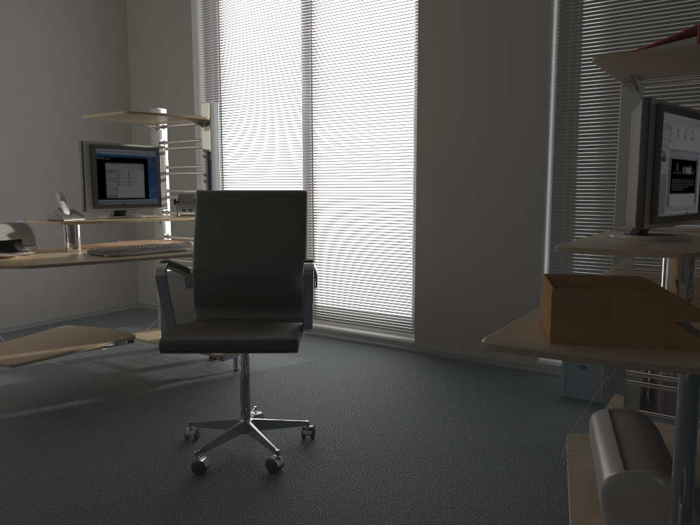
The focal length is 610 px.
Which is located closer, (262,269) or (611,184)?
(262,269)

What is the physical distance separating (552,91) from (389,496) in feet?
7.91

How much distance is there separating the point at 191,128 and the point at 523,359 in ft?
10.3

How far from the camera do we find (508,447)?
248 cm

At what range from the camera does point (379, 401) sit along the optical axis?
3.02 metres

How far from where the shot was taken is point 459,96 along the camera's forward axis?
361 cm

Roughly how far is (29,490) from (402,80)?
3004 millimetres

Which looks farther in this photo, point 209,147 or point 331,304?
point 331,304

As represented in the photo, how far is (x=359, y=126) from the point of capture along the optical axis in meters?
4.23

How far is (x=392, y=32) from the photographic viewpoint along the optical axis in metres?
4.02

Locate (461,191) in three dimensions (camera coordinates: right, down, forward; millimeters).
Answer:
(671, -432, 3664)

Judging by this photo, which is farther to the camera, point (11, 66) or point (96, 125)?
point (96, 125)

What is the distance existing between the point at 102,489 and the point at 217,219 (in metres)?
1.13

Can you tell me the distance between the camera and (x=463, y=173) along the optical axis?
12.0ft

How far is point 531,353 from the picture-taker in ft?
4.00

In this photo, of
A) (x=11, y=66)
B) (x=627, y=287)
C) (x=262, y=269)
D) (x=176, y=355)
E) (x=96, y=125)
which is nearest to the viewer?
(x=627, y=287)

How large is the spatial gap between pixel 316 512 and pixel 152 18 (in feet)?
14.5

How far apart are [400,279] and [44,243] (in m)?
2.82

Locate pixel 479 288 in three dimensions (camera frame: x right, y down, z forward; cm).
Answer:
(78, 15, 366)

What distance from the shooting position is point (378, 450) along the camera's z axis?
2452 mm

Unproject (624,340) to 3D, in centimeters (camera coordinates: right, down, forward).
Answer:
(56, 16, 123)

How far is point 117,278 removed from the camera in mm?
5286

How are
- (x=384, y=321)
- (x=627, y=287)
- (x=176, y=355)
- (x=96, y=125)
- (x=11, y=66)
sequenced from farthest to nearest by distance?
(x=96, y=125), (x=11, y=66), (x=384, y=321), (x=176, y=355), (x=627, y=287)
